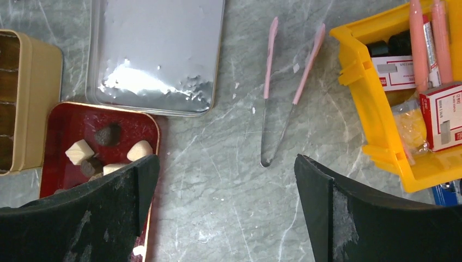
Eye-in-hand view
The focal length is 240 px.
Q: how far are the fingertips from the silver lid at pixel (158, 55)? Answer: About 23.4 centimeters straight-line.
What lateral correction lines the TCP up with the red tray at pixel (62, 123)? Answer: About 24.6 centimeters left, I think.
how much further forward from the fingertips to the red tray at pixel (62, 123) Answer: 14.4 centimeters ahead.
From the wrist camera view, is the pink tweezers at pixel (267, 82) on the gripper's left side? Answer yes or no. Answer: No
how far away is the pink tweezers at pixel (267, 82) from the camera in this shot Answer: Depth: 28.6 centimeters.
